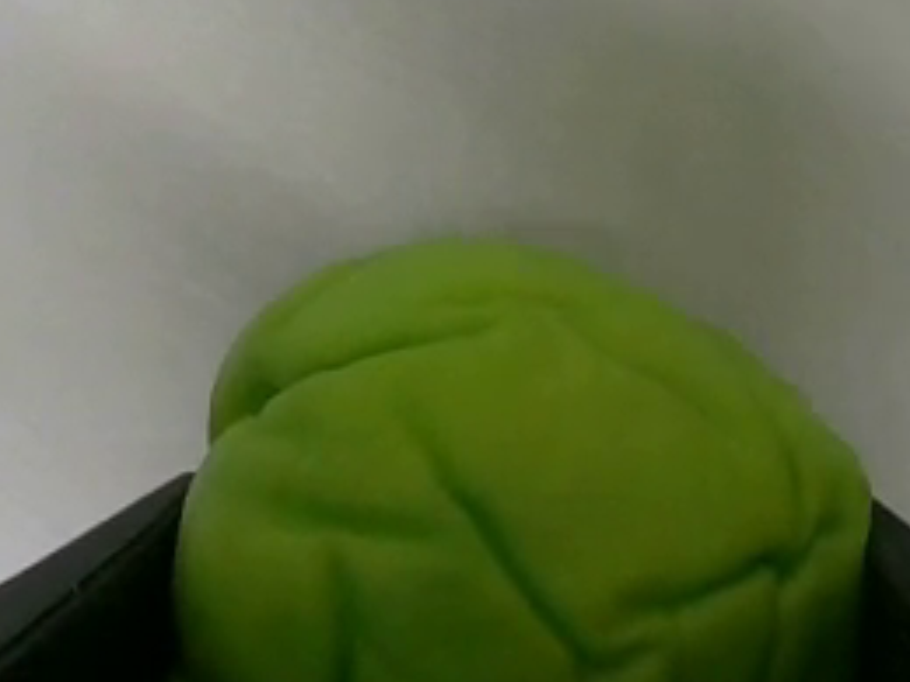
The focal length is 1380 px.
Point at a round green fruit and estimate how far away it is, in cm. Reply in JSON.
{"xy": [523, 540], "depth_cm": 10.7}
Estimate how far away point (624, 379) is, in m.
0.114
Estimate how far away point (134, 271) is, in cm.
18.8
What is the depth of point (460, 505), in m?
0.108
